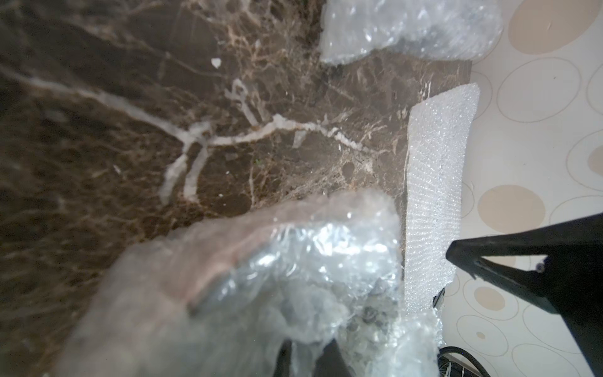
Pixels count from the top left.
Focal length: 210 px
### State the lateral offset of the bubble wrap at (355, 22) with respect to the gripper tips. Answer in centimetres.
Right by 2.2 centimetres

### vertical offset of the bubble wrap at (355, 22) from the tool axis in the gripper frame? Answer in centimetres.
Up by 10.5 centimetres

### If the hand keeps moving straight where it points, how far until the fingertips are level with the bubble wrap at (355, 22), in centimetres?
Around 3.7 centimetres

